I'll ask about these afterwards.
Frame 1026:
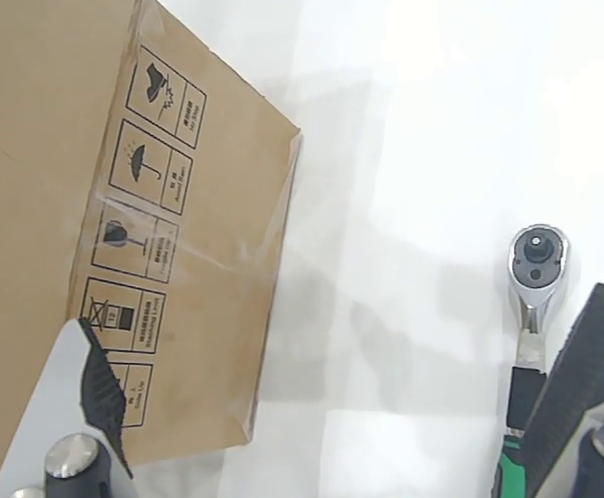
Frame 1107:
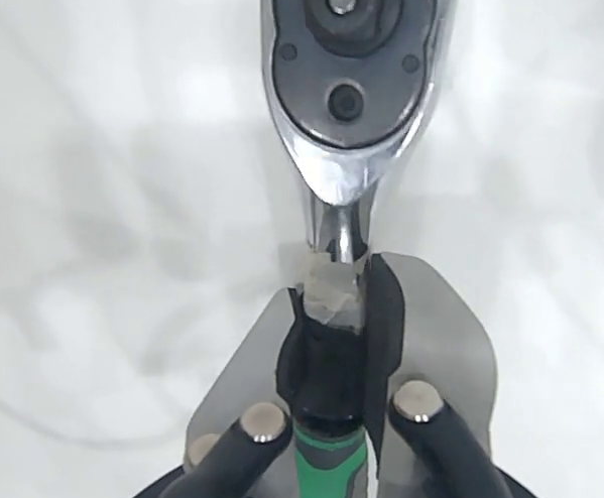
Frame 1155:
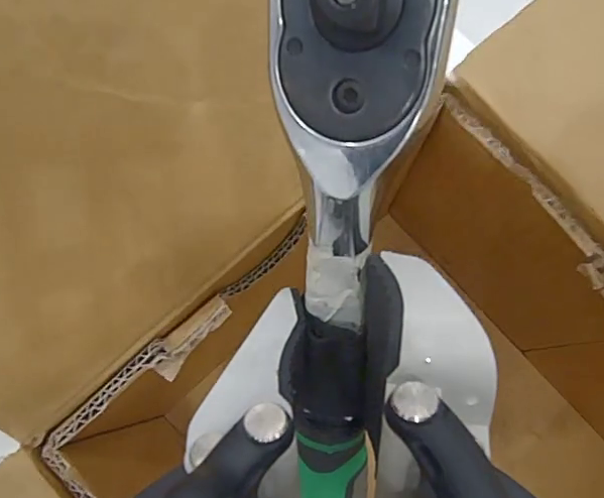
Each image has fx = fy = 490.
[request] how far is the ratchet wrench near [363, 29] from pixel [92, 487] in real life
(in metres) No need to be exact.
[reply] approximately 0.20 m
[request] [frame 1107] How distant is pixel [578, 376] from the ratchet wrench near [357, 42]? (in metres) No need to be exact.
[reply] approximately 0.12 m
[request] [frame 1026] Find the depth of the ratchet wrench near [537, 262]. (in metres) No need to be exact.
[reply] approximately 0.25 m
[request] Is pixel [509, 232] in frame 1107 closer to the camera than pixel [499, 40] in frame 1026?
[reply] yep
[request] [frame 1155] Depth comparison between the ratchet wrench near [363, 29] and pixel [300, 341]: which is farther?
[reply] pixel [300, 341]
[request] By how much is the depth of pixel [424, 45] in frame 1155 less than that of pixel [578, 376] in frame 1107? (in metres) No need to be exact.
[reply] 0.06 m
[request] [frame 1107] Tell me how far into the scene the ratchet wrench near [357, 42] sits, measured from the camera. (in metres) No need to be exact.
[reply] approximately 0.08 m
